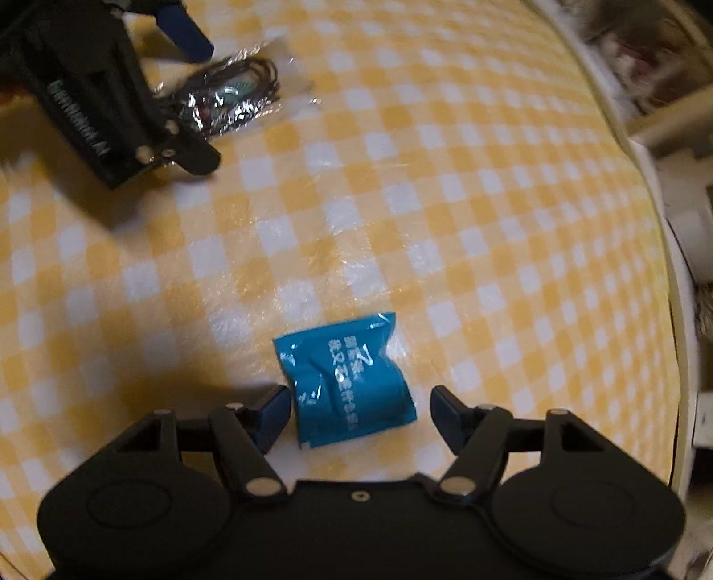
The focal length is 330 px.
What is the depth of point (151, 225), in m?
0.15
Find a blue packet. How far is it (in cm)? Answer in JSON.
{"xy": [350, 391], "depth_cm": 16.9}
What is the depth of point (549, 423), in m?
0.08
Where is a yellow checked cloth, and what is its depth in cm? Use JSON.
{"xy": [459, 186], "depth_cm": 20.9}
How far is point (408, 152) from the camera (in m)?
0.20
